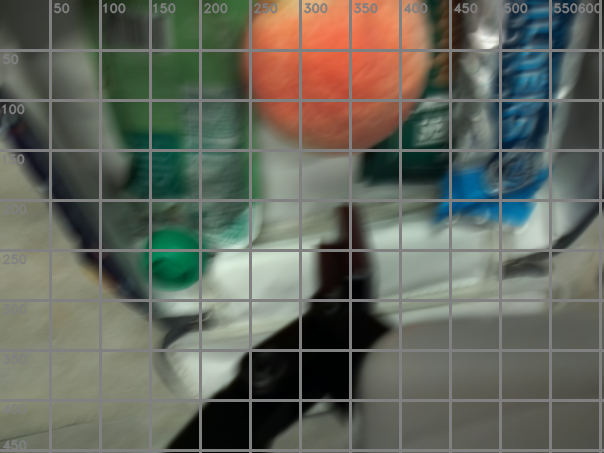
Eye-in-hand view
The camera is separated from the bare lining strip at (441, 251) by 248 millimetres.
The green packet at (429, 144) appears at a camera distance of 227 millimetres.
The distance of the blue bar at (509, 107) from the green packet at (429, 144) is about 41 millimetres.
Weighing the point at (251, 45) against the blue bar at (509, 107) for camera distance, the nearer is the point at (251, 45).
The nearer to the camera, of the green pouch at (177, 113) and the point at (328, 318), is the point at (328, 318).
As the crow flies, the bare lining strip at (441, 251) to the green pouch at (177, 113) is 154 millimetres.
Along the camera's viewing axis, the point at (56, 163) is 162 millimetres out.
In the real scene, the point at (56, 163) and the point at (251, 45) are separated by 82 millimetres, point to point.
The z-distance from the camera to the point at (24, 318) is 321 millimetres.
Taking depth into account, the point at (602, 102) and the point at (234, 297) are 196 millimetres apart.
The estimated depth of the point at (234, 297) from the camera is 251 millimetres.
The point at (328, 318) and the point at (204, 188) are 136 millimetres apart.
